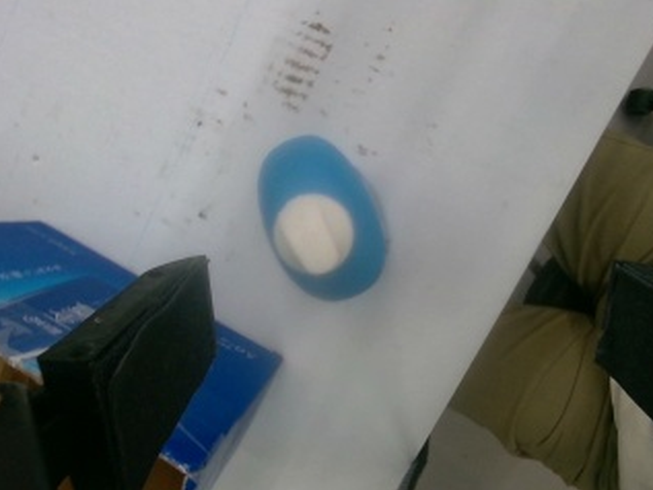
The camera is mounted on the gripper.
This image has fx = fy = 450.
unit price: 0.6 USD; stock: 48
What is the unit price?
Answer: 0.6 USD
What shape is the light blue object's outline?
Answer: It is roughly oval.
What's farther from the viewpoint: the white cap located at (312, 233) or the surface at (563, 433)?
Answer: the surface at (563, 433)
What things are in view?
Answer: White table, blue object with white top, blue box, black gripper jaws, person's legs
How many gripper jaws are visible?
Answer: Two gripper jaws are visible.
